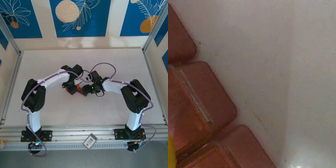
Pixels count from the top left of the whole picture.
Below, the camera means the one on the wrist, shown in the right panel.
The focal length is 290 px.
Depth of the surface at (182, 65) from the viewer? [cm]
around 9.5 cm

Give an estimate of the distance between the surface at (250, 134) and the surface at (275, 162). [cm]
around 1.5 cm

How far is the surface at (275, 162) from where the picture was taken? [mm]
around 109 mm

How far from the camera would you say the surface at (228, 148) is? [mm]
around 91 mm

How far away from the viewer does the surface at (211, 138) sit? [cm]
around 9.5 cm

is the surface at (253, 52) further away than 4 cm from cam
yes

